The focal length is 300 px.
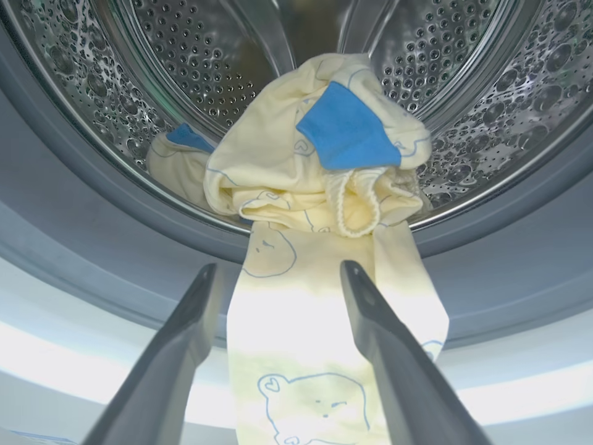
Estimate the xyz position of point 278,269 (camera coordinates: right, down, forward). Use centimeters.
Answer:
(-1.1, 2.7, 17.5)

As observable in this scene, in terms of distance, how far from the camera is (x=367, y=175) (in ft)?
0.647

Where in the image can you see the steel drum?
[468, 75]

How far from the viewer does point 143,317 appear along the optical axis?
0.140 meters

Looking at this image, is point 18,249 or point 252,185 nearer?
point 18,249

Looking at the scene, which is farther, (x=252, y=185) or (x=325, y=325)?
(x=252, y=185)

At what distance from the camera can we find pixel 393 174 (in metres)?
0.211

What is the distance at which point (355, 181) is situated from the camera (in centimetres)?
20.2

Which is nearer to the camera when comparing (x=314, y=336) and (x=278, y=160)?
(x=314, y=336)

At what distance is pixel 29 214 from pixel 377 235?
18.3cm

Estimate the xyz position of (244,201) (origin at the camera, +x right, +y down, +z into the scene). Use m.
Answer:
(-0.038, -0.016, 0.221)

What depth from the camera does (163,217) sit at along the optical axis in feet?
0.608

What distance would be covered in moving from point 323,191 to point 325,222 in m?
0.023

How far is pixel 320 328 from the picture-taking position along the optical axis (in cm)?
15.0

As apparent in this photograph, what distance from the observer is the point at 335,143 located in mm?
191

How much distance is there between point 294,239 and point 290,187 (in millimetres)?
40

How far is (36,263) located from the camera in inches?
4.74

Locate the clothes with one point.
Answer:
(314, 173)

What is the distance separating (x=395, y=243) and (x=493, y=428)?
12.3 cm
